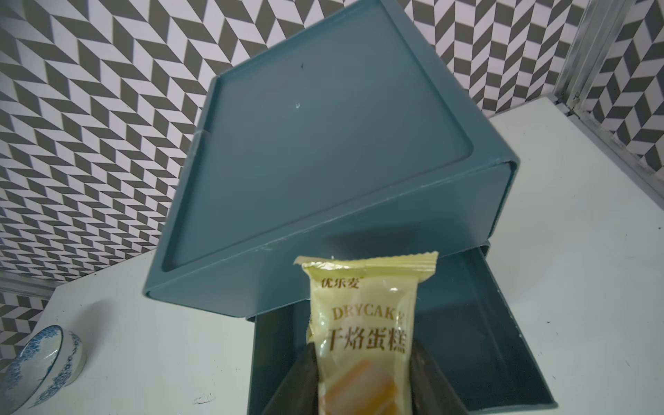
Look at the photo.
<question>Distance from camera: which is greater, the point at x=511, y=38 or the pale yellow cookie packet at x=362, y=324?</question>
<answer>Looks like the point at x=511, y=38.</answer>
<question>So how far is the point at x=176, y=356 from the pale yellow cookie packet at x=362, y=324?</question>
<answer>Just about 42.5 cm.</answer>
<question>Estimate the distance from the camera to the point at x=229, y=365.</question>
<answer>32.7 cm or so.</answer>
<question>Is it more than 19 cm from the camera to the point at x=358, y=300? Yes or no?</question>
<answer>no</answer>
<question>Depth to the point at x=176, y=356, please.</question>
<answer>I'd estimate 36.0 cm.</answer>
